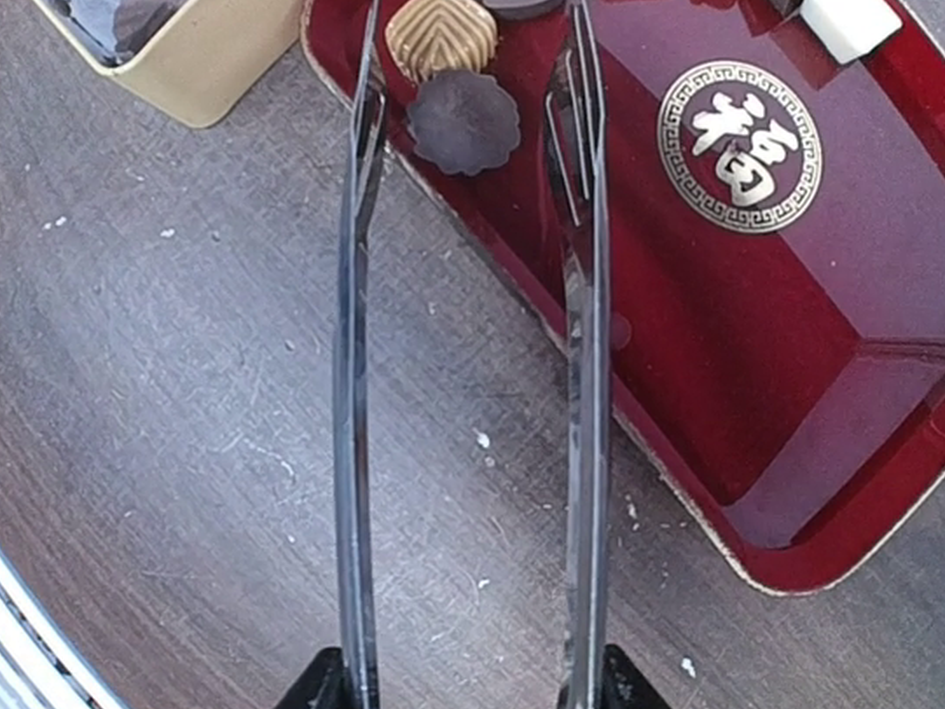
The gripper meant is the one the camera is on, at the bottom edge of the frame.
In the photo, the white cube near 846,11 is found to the right of the gripper.
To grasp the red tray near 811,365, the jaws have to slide right.
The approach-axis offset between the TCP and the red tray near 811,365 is 0.083 metres.
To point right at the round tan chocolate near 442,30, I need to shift 0.007 metres to the left and 0.110 metres up.
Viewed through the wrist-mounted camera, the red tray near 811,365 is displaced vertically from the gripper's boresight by 0.021 metres up.
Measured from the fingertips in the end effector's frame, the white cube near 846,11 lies 0.117 metres to the right, 0.131 metres up and 0.104 metres forward.
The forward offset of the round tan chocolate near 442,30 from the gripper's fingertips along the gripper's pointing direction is 0.106 metres.
